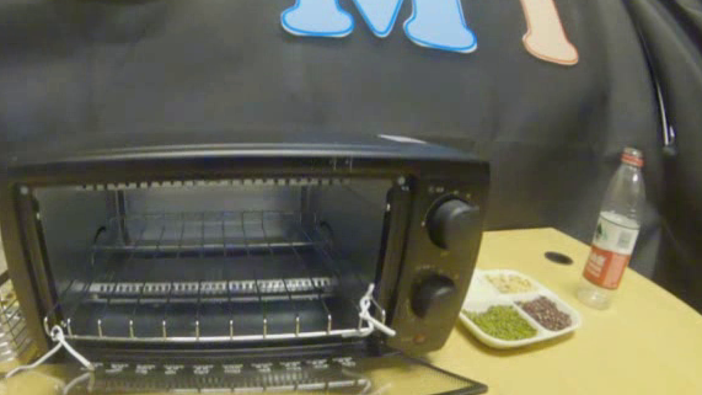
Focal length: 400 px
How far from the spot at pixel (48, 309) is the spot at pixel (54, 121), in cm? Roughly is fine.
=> 37
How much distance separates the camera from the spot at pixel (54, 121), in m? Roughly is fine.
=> 0.44
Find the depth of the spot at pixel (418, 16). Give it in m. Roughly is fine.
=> 0.62
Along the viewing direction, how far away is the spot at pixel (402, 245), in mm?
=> 284
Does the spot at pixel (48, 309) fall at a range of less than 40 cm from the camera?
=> Yes.
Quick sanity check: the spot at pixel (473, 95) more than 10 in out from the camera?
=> Yes.
